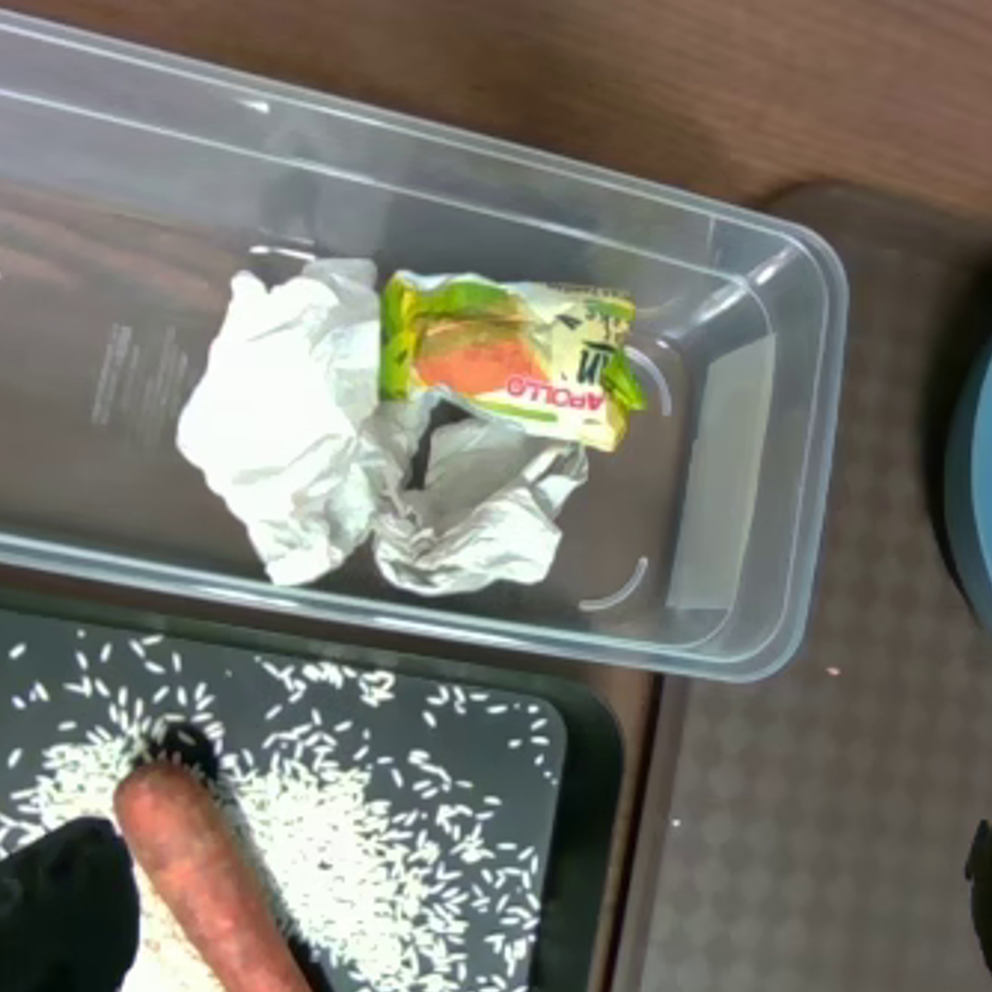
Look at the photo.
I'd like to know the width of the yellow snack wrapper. 4.4 cm
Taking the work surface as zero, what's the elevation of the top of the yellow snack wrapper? 6.2 cm
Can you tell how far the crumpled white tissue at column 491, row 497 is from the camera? 30.5 cm
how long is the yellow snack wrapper 8.0 cm
